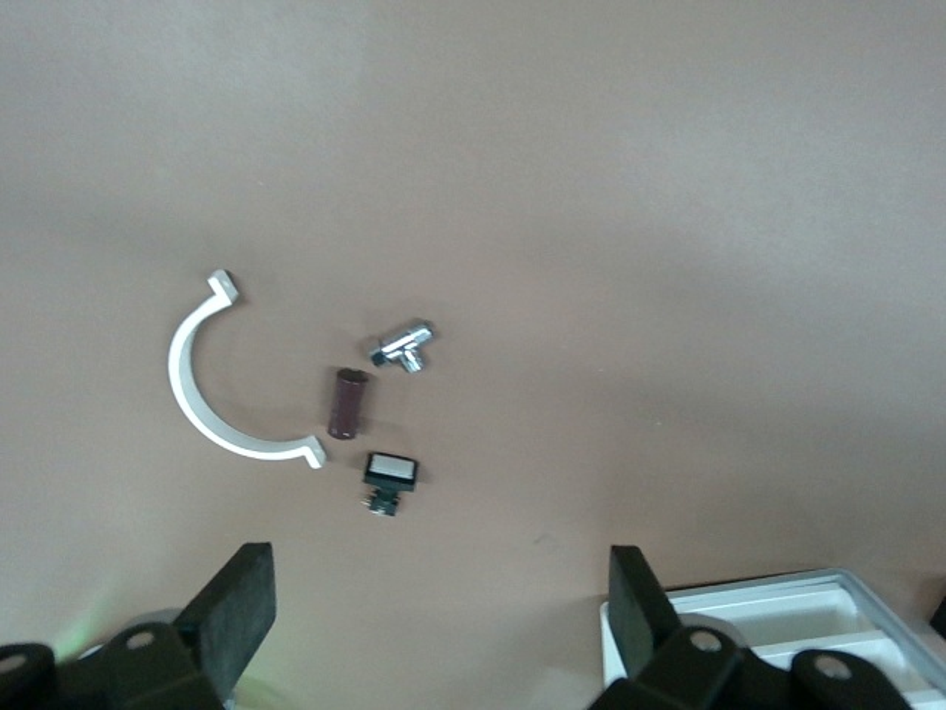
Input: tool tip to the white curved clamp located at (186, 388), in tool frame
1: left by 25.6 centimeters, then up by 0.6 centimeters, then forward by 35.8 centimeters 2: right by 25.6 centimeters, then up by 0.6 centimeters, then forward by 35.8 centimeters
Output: 1
